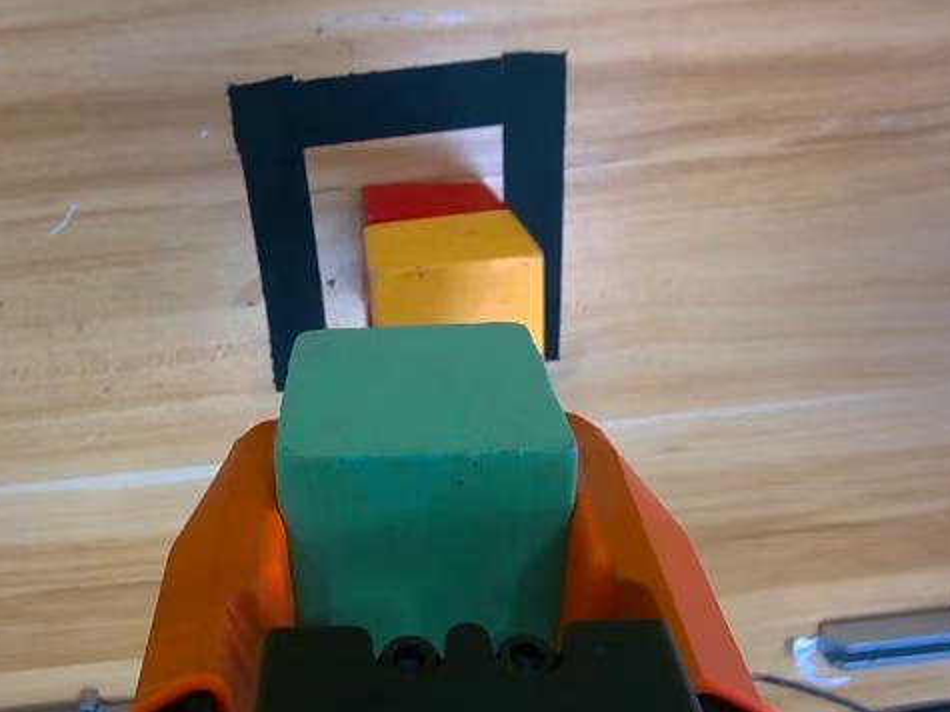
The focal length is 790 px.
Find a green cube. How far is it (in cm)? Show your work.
Location: (421, 467)
Endpoints: (279, 491), (577, 484)
Apparent size = sqrt((577 - 279)**2 + (491 - 484)**2) = 298 px
Actual size ~ 4.0 cm
Distance = focal length * actual size / apparent size = 790 * 4.0 / 298 = 10.6 cm
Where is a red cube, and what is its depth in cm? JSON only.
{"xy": [429, 201], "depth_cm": 23.4}
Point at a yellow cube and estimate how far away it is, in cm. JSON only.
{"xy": [457, 269], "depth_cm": 18.2}
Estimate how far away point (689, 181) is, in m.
0.255
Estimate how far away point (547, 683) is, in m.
0.073
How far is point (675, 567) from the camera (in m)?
0.097
